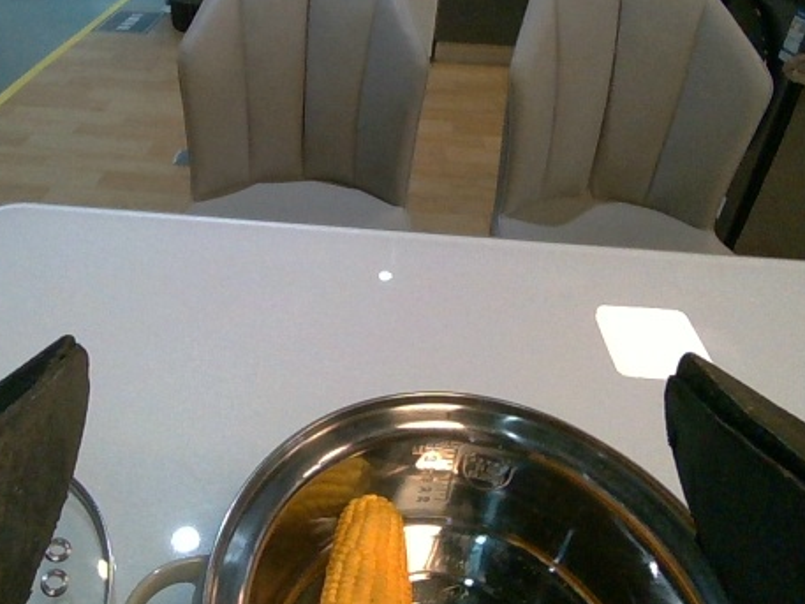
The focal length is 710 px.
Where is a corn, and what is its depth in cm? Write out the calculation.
Location: (369, 597)
Edges: (328, 563), (406, 563)
Apparent size = 406 - 328 = 78 px
Actual size ≈ 3.6 cm
Distance from the camera = focal length · actual size / apparent size = 710 · 3.6 / 78 = 32.8 cm
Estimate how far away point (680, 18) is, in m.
1.304
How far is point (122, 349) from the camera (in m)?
0.629
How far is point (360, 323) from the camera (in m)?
0.665
